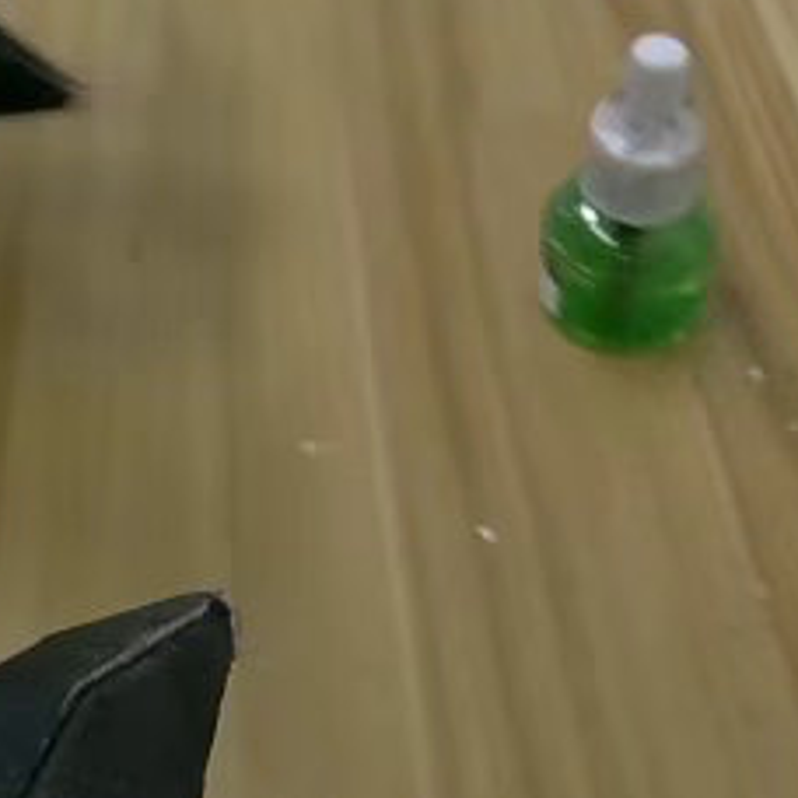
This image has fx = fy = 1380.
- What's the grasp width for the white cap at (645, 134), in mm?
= 24
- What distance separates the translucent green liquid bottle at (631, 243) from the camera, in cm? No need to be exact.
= 31
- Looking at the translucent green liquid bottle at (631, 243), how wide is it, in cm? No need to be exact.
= 4
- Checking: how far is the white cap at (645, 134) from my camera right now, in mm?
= 305
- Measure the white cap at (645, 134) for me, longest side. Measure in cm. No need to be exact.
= 4
